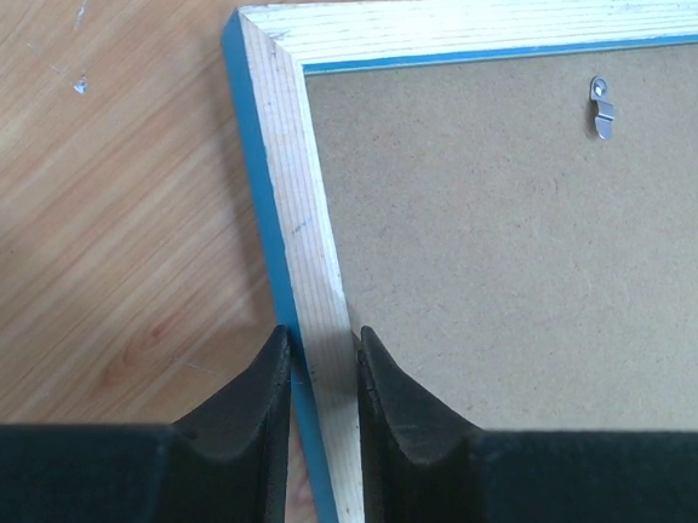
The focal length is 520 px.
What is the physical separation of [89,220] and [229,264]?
0.123 feet

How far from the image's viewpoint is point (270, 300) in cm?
14.9

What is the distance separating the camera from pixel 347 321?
0.144m

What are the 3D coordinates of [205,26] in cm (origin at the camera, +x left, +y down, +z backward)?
(3.9, -6.3, -14.0)

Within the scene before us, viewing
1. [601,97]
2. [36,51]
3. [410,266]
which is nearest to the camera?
[36,51]

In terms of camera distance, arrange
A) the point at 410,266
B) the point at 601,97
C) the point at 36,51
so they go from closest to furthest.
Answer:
the point at 36,51
the point at 410,266
the point at 601,97

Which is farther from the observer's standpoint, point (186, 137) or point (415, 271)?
point (415, 271)

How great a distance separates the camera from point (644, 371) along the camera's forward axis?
0.660 feet

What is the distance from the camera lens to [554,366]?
0.184 m

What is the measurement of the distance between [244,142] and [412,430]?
0.093m

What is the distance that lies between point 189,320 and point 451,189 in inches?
3.47

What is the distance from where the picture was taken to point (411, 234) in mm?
161

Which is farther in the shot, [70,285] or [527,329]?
[527,329]

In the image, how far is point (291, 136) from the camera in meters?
0.137

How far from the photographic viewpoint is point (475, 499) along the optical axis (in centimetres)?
4.2

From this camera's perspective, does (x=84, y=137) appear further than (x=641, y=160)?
No

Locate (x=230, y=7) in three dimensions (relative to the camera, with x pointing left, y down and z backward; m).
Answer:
(0.033, -0.070, -0.143)

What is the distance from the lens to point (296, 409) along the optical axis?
0.148m

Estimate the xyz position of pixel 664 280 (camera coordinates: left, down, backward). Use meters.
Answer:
(-0.121, 0.007, -0.204)

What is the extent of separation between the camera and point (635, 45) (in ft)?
0.628

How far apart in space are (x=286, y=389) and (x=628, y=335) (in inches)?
5.54

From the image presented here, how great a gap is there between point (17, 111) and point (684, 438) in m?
0.143

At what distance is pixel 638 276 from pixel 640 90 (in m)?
0.069
